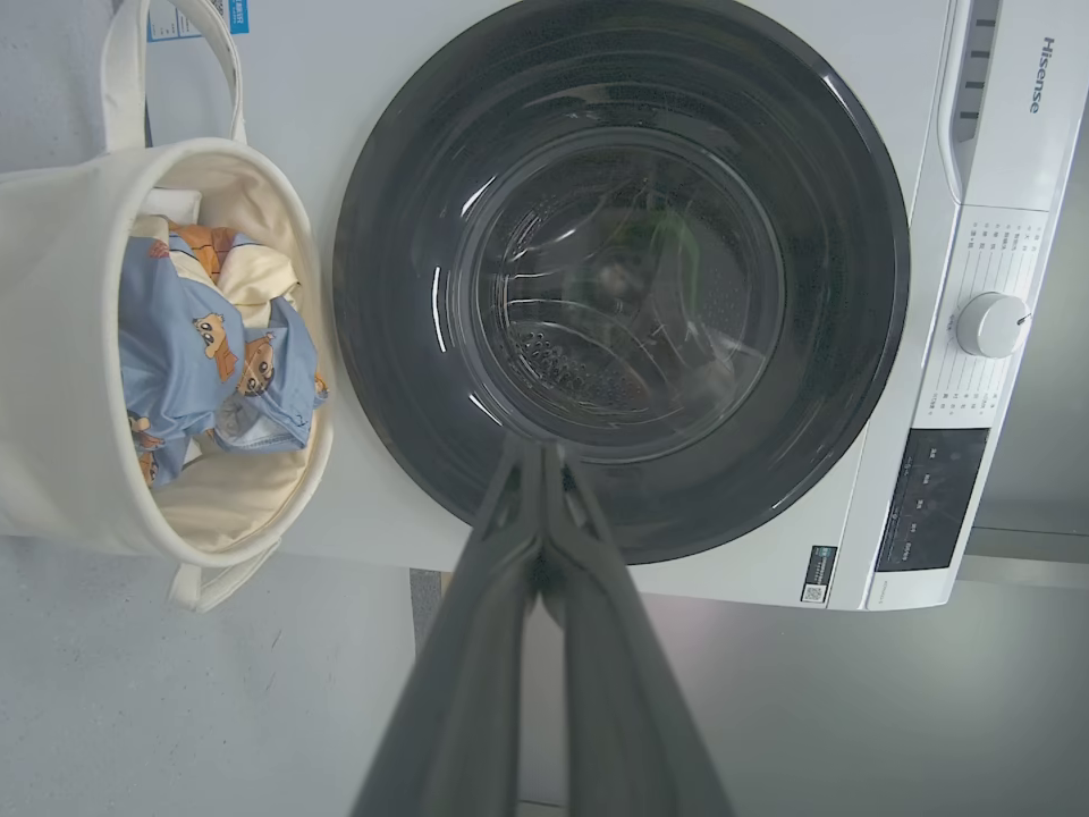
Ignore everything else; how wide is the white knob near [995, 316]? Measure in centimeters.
5.5 cm
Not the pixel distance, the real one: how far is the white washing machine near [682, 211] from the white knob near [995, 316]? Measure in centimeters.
27.3 cm
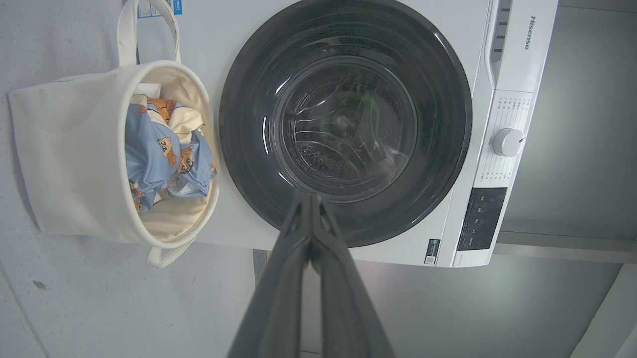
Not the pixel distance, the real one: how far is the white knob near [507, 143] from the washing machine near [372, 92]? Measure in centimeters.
27.5 cm
